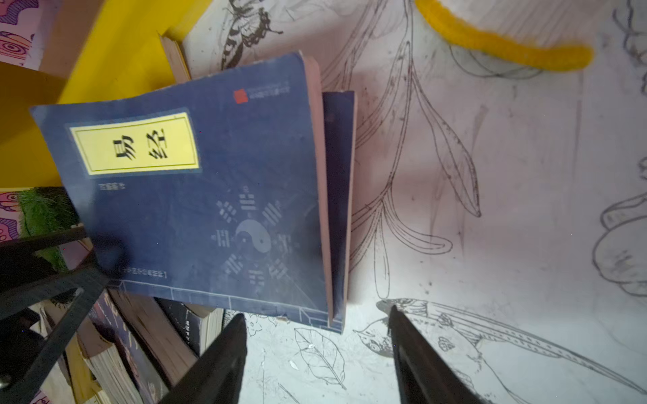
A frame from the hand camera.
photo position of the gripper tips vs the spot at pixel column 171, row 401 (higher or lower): higher
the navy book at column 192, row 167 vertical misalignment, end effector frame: up: 0.042 metres
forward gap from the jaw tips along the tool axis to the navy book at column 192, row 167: 0.067 metres
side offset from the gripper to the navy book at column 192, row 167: left: 0.072 metres
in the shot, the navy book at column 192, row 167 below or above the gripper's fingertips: above
